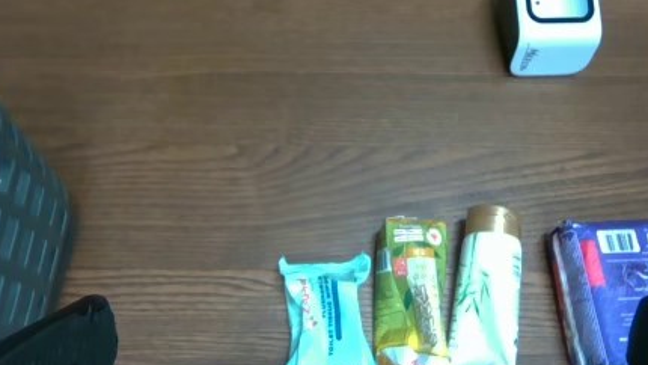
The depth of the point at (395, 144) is 48.3 centimeters.
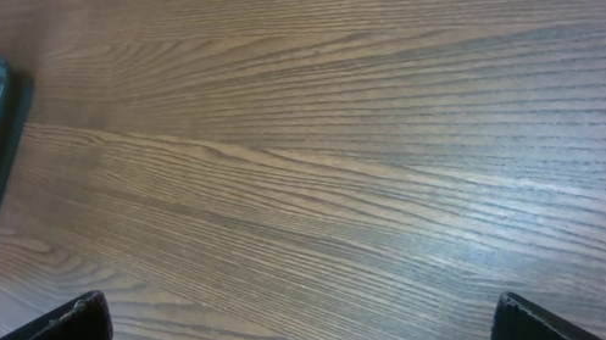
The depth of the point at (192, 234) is 41.1 centimeters.
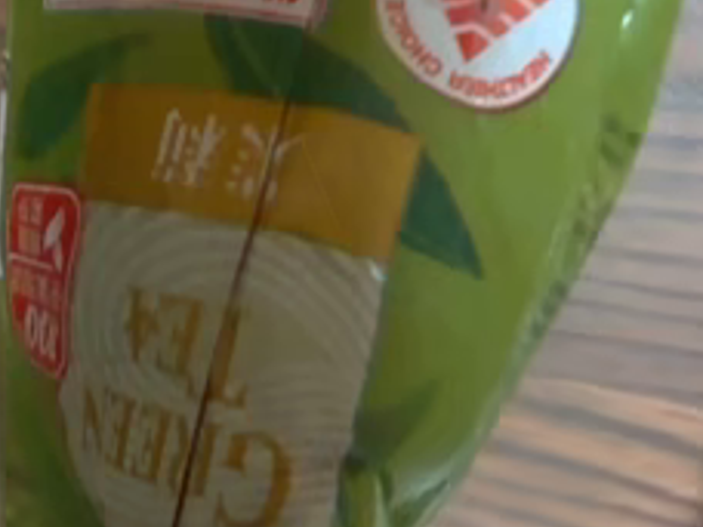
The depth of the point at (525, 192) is 6.1 centimeters.
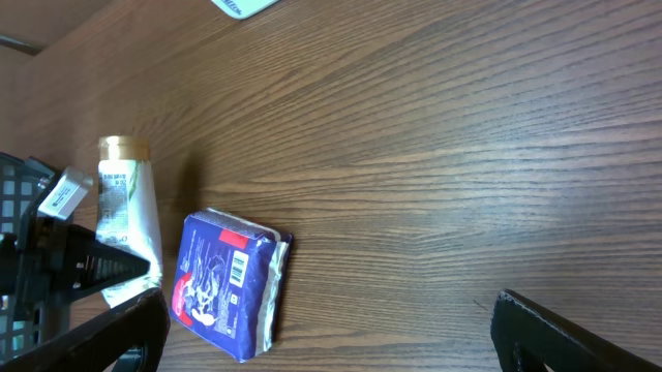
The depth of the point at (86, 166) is 61.6 centimeters.
